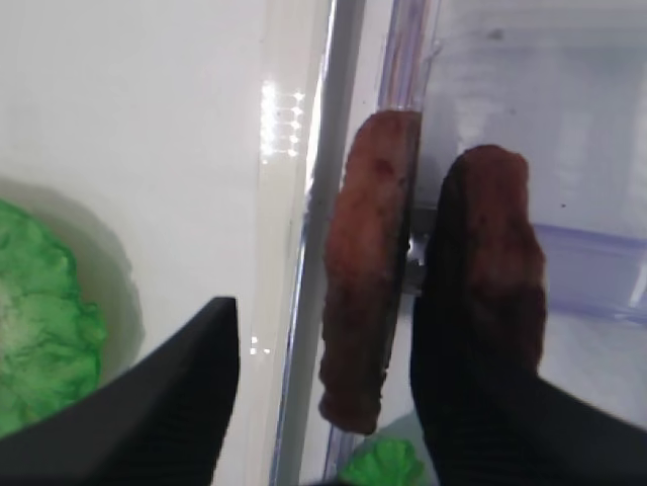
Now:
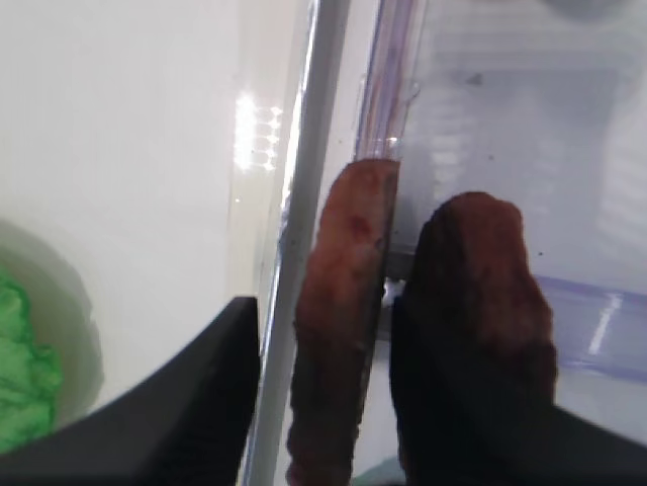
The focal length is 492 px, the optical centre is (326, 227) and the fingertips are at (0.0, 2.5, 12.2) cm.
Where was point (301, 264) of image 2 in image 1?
[327, 222]
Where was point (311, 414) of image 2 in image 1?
[341, 342]
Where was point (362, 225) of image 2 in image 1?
[385, 167]
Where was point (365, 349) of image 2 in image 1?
[390, 279]
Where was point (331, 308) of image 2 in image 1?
[358, 242]
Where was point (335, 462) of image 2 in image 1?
[363, 390]
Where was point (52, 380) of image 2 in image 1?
[97, 334]
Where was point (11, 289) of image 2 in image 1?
[58, 249]
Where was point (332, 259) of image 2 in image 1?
[358, 198]
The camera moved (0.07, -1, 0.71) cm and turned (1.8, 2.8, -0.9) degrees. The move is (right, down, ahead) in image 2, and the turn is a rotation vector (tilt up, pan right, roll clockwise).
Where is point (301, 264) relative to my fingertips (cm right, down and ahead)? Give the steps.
Match in image 1: (327, 222)
Lens distortion: small
Corrected for the turn = (327, 222) rotated by (-1.8, -2.8, 0.9) degrees = (303, 237)
Parallax in y = 237 - 264 = -27 px
Pixels from centre = 237 - 227 = 10 px
Depth = (focal length · move down - pixels from centre · move ahead) / parallax = (492 · (-1) - 10 · 0.71) / (-27) = (-492 - 7.1) / (-27) = -499.1 / (-27) = 18.5 cm
Right of the camera = (x - centre x) · depth / focal length = (301 - 326) · 18.5 / 492 = -0.9 cm
Down from the camera = (y - centre y) · depth / focal length = (264 - 227) · 18.5 / 492 = 1.4 cm
From the fingertips = (right, down, depth) - fingertips = (-0.9, 1.4, 18.5) - (0.0, 2.5, 12.2) = (-0.9, -1.1, 6.3) cm
Would the fingertips close on that exact spot? no
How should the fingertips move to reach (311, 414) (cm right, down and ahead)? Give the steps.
Match in image 1: (341, 342)
Lens distortion: small
Corrected for the turn = (341, 342) rotated by (-1.8, -2.8, 0.9) degrees = (315, 358)
Parallax in y = 358 - 414 = -56 px
Pixels from centre = 358 - 227 = 131 px
Depth = (focal length · move down - pixels from centre · move ahead) / parallax = (492 · (-1) - 131 · 0.71) / (-56) = (-492 - 93.01) / (-56) = -585.01 / (-56) = 10.4 cm
Right of the camera = (x - centre x) · depth / focal length = (311 - 326) · 10.4 / 492 = -0.3 cm
Down from the camera = (y - centre y) · depth / focal length = (414 - 227) · 10.4 / 492 = 4.0 cm
From the fingertips = (right, down, depth) - fingertips = (-0.3, 4.0, 10.4) - (0.0, 2.5, 12.2) = (-0.3, 1.5, -1.8) cm
Would the fingertips close on that exact spot? yes
